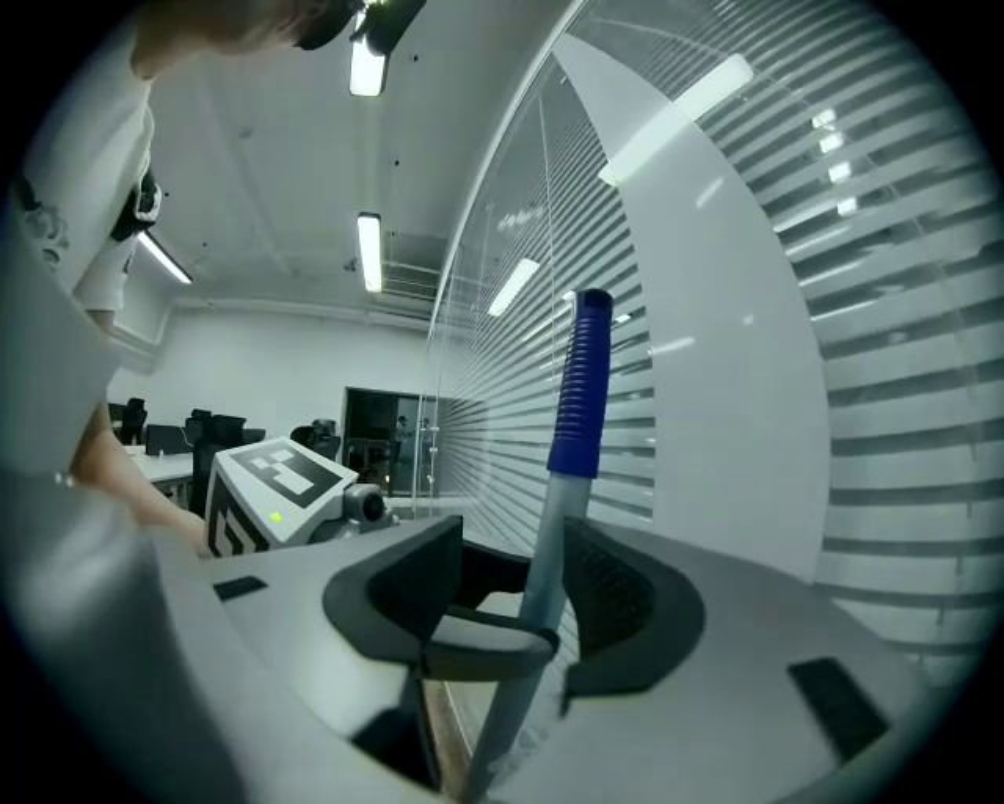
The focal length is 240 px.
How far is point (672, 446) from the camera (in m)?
0.143
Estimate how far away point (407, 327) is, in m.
3.893
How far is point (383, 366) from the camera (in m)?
3.729
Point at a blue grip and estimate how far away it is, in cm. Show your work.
Pixel: (587, 361)
Edge pixels: (563, 379), (608, 386)
Apparent span = √((608 - 563)² + (386 - 379)²) = 46 px
Actual span ≈ 2.8 cm
Distance = focal length × actual span / apparent span = 240 × 2.8 / 46 = 14.6 cm
